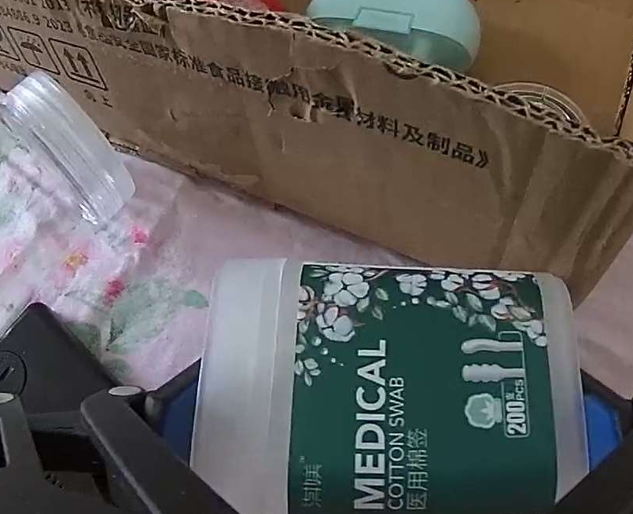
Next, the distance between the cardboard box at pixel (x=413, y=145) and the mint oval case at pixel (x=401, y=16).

7.2 centimeters.

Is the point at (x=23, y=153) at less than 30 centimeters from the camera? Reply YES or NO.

YES.

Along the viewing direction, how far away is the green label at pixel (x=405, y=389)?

10.7 centimeters.

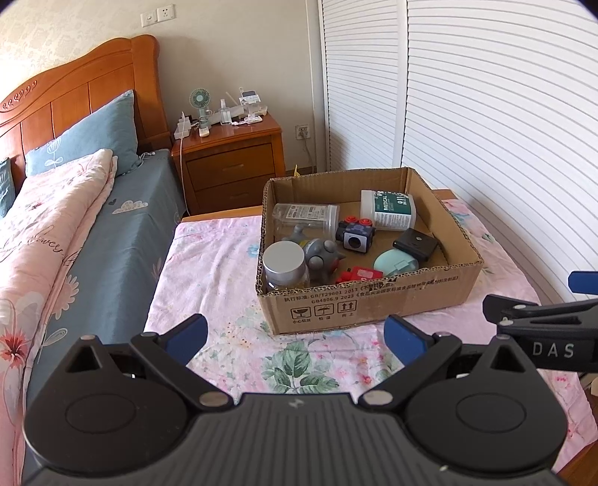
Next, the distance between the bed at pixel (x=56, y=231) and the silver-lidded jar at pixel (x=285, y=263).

70.7 centimeters.

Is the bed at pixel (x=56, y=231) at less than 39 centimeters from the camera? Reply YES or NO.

NO.

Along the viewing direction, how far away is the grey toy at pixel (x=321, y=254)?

33.2 centimeters.

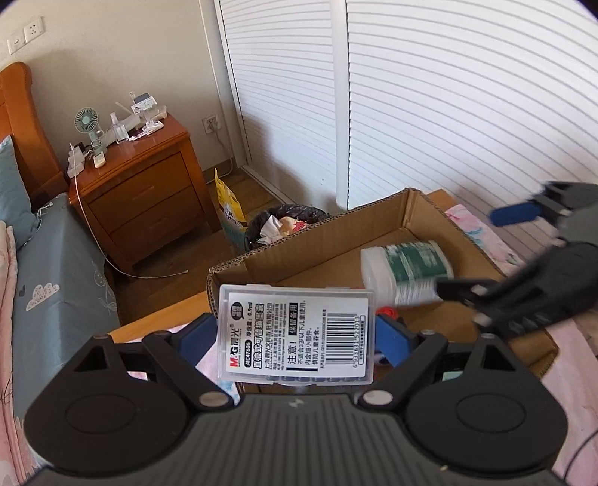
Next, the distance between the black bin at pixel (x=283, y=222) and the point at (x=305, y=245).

55.0 centimeters.

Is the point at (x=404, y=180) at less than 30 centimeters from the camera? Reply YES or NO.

NO.

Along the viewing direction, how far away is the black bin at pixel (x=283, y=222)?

83.2 centimeters.

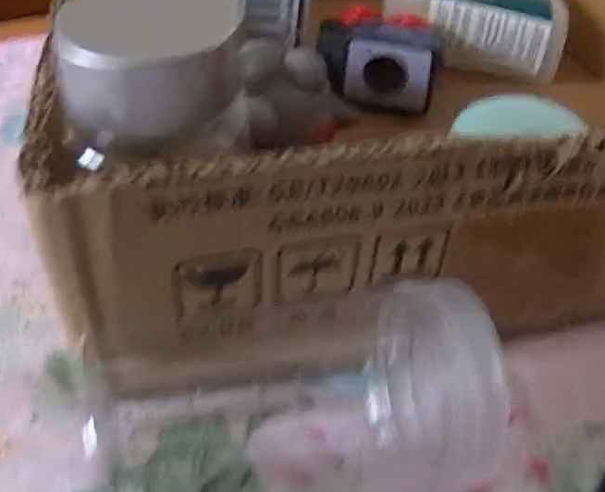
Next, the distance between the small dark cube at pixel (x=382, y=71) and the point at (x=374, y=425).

14.2 centimeters.

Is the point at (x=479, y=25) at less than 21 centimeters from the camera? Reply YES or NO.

NO.

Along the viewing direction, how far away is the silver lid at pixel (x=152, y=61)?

12.6 centimeters.

